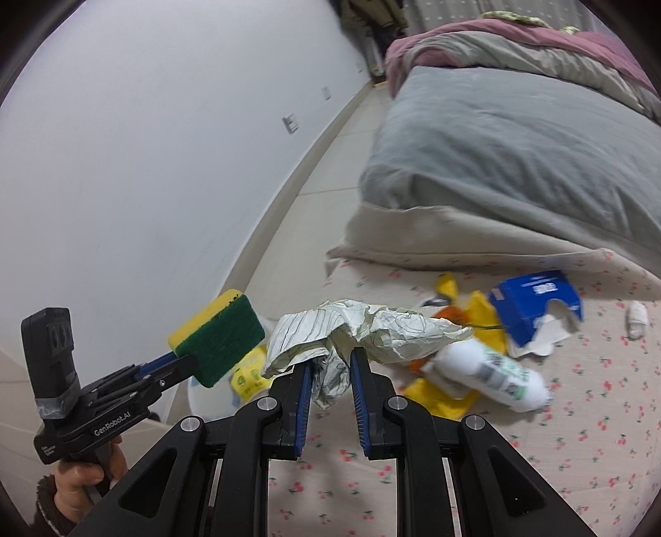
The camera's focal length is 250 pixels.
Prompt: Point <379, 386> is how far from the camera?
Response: 8.6 cm

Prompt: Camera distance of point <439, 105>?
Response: 23.7 cm

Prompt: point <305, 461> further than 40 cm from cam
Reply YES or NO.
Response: NO

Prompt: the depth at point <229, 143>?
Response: 73.1 cm

